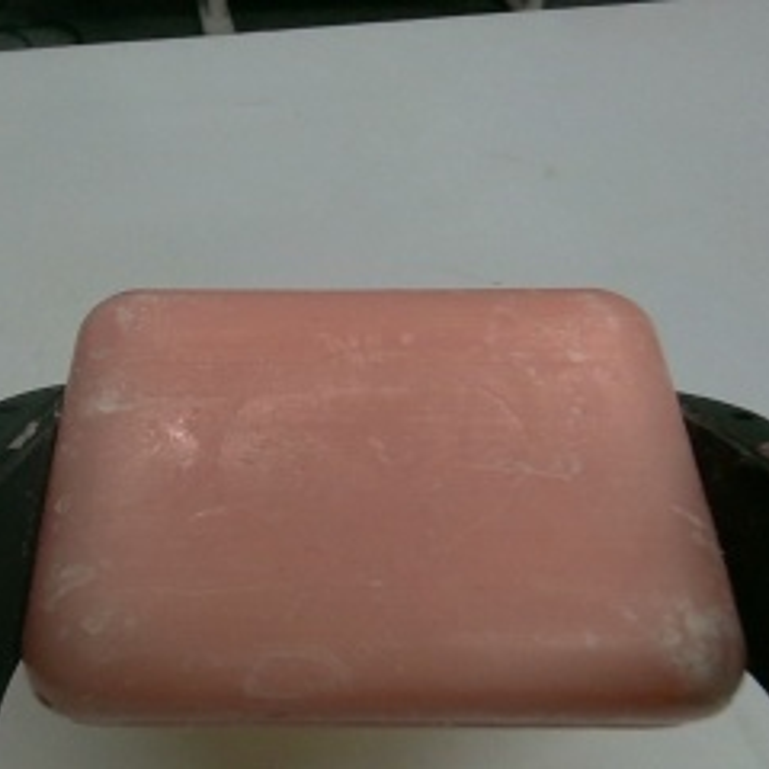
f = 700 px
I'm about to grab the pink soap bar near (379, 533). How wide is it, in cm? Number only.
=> 4.9
